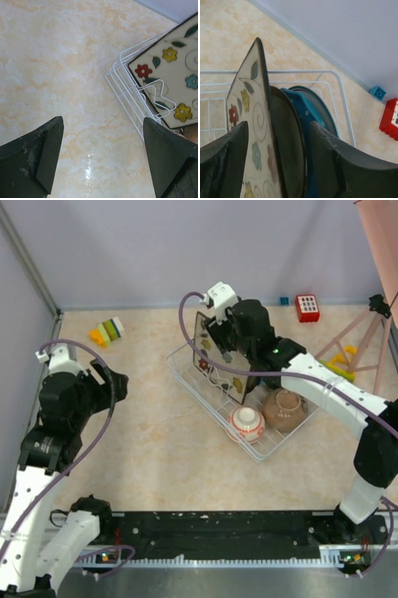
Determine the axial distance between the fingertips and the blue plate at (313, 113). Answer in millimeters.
56 mm
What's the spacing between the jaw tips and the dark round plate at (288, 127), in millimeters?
71 mm
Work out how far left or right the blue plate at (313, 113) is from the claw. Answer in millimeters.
right 42 mm
